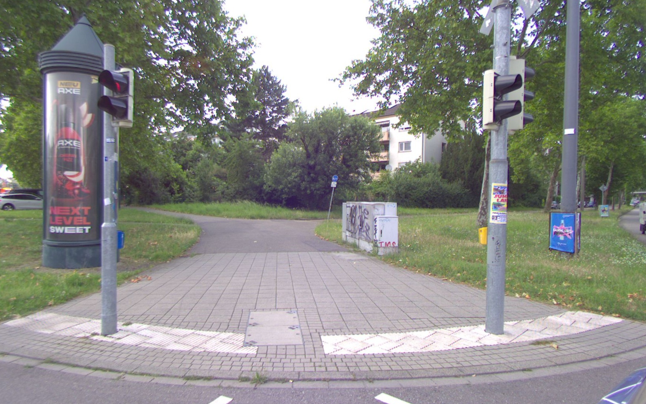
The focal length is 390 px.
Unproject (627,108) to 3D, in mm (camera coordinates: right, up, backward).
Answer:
(21943, 6516, -30001)

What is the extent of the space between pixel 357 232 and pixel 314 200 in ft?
68.6

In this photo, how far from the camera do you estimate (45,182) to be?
808 centimetres

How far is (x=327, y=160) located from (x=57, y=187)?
24600 mm

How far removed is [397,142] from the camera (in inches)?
2168

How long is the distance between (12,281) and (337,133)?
89.8ft

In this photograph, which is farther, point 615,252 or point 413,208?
point 413,208

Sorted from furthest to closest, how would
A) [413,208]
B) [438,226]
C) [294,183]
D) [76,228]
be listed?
1. [413,208]
2. [294,183]
3. [438,226]
4. [76,228]

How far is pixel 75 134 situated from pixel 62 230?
196cm

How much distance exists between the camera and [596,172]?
180ft

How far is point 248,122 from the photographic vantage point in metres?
46.4

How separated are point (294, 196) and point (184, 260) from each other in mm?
27610

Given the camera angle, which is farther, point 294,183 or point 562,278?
point 294,183

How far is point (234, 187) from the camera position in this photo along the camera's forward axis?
36.7 m

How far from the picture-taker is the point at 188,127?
14.5m

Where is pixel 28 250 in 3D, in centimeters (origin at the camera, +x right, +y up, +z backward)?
(-763, -120, -975)

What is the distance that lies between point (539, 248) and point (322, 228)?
872 centimetres

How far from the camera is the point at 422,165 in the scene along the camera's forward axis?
50981 mm

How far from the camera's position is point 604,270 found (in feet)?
24.6

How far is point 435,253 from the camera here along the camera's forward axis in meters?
9.83

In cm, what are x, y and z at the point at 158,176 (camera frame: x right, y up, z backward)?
(-1807, 273, -4232)

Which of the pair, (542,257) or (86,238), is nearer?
(86,238)

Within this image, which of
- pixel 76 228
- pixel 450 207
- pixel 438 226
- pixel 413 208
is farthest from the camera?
pixel 450 207
